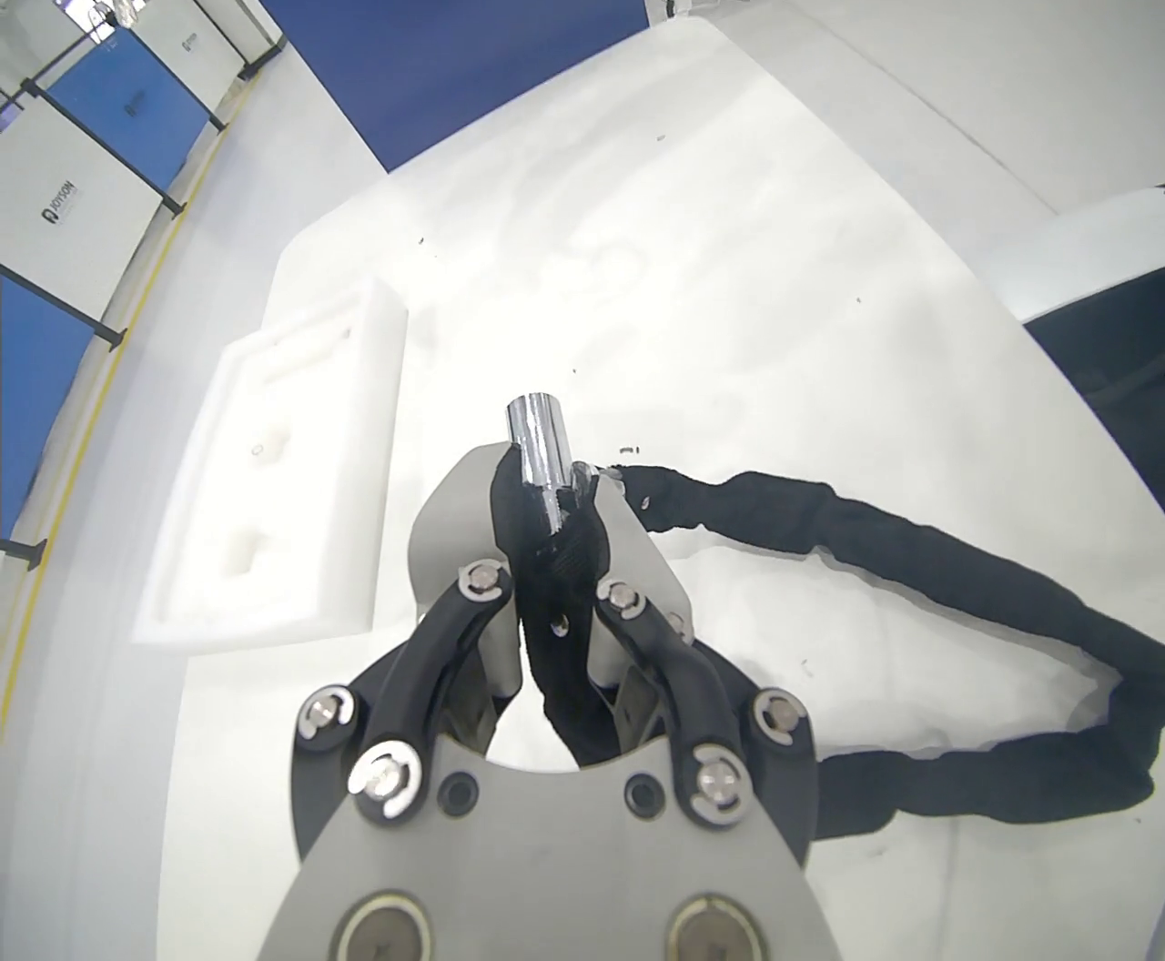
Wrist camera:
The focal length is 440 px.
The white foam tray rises 4.3cm from the table.
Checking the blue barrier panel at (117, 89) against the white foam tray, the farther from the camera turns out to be the blue barrier panel.
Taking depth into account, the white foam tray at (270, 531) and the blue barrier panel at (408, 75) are 59.0cm apart.
